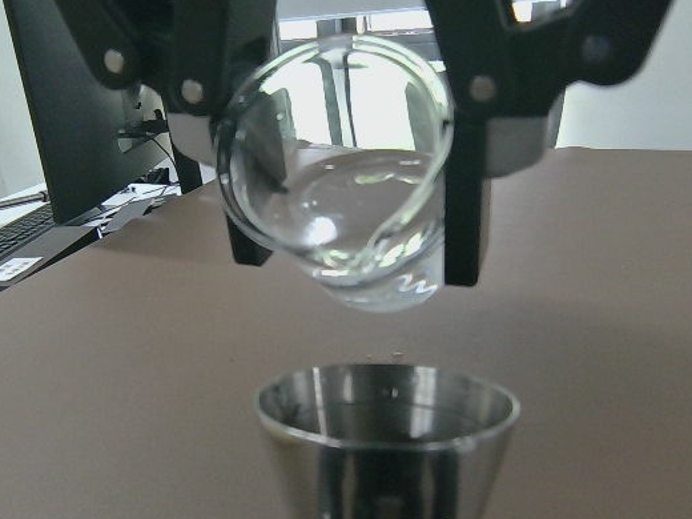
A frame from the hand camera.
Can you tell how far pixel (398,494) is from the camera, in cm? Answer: roughly 9.2 centimeters
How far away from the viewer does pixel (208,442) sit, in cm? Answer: roughly 43.4 centimeters
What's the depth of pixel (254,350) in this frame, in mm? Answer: roughly 547 millimeters
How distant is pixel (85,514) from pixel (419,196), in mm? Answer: roughly 343 millimeters
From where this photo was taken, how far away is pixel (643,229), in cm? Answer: roughly 74.7 centimeters
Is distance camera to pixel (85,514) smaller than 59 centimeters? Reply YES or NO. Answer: YES
